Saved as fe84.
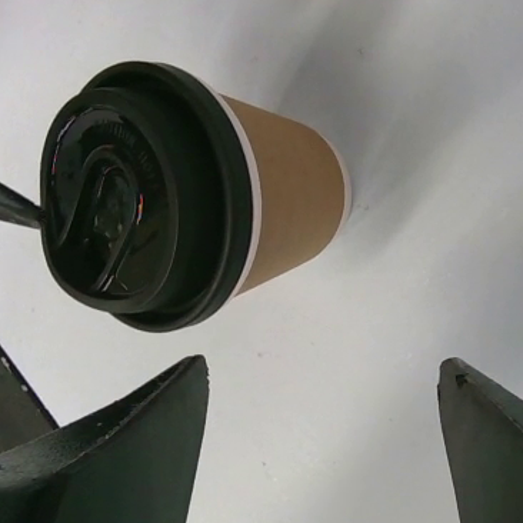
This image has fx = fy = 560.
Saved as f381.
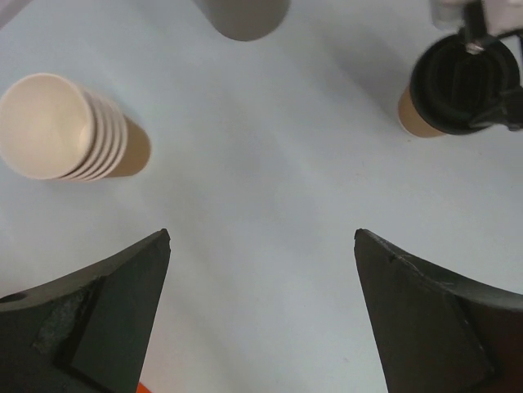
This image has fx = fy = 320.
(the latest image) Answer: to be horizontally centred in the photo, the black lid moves left.
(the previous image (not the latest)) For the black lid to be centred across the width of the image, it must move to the right.
